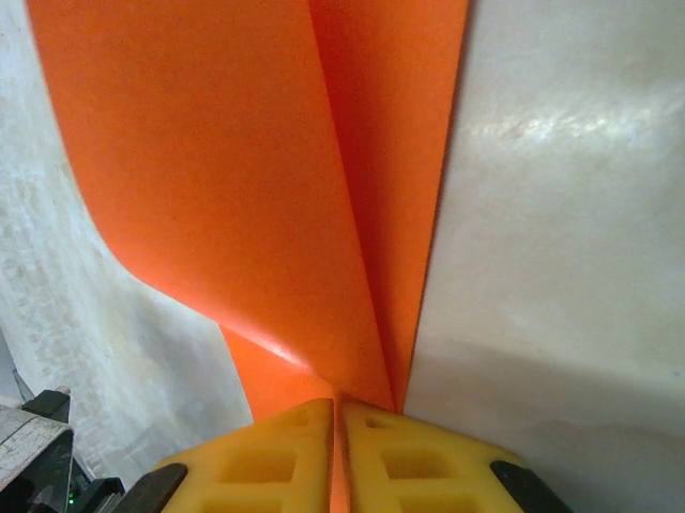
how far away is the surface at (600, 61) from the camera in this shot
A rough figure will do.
approximately 4 cm
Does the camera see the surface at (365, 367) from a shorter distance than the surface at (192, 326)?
yes
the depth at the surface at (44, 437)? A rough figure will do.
approximately 11 cm
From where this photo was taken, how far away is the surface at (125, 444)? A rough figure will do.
approximately 25 cm
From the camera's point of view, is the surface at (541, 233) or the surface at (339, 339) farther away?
the surface at (339, 339)
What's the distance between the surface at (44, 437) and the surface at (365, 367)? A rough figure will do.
approximately 9 cm
